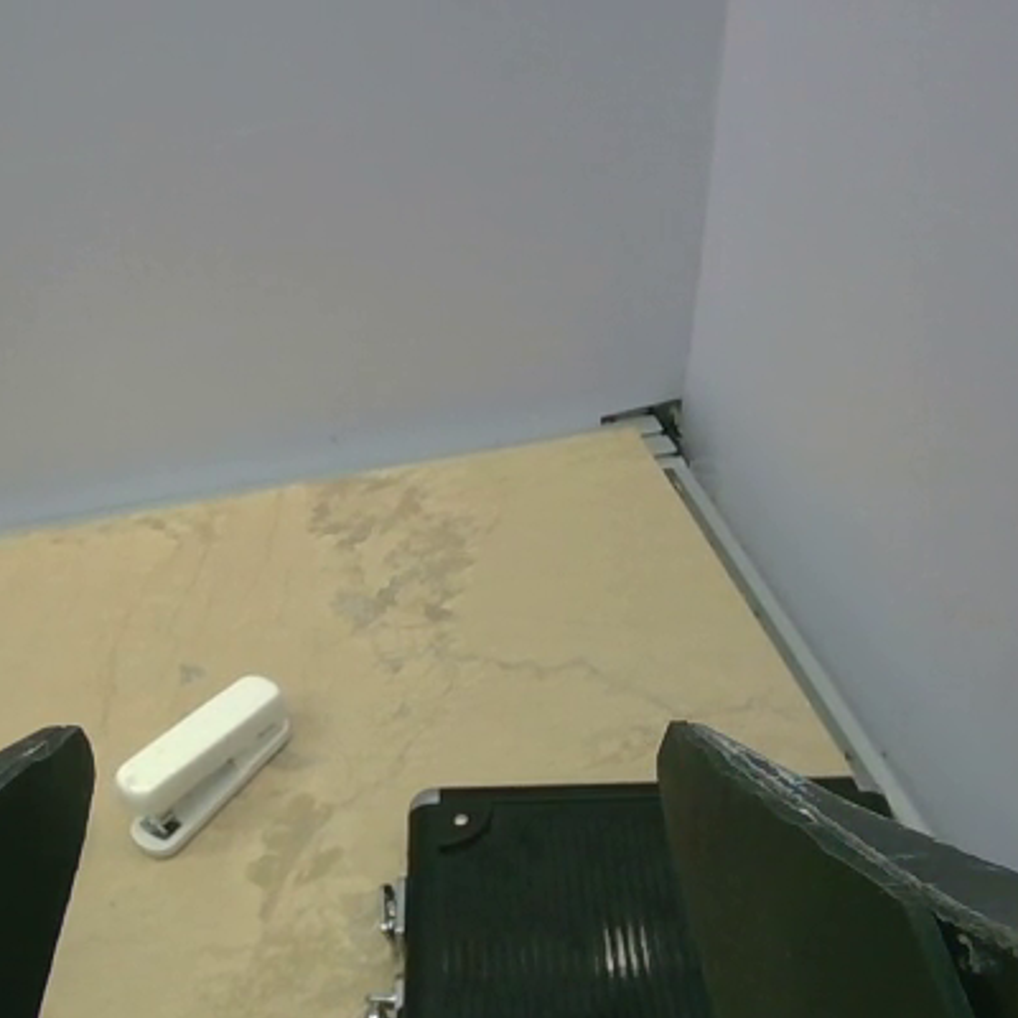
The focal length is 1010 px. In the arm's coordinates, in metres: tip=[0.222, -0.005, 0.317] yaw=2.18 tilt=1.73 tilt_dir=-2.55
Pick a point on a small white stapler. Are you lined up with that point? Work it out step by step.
Small white stapler: pixel (202, 762)
Spot straight below the gripper: below the image
Offset right in the image ≈ -0.121 m
Offset up in the image ≈ 0.232 m
Image right, in the arm's axes = (cos(yaw), sin(yaw)) = (cos(2.18), sin(2.18)) = (-0.572, 0.820)
Image up, in the arm's axes = (-sin(yaw), cos(yaw)) = (-0.820, -0.572)
Move = offset right · image right + offset up · image up = -0.121 · (-0.572, 0.820) + 0.232 · (-0.820, -0.572) = (-0.121, -0.232) m
New position = tip + move = (0.222, -0.005) + (-0.121, -0.232) = (0.101, -0.237) m
Length of the move = √((-0.121)² + (-0.232)²) = 0.262 m
Lined up (within 0.02 m)? 0.262 ≥ 0.02, so no
